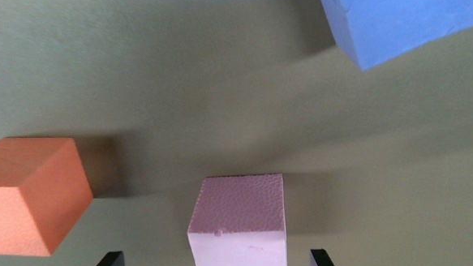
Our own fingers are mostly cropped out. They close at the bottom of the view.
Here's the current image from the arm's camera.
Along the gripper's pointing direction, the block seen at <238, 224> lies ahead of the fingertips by 0.024 m.
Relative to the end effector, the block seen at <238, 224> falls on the right.
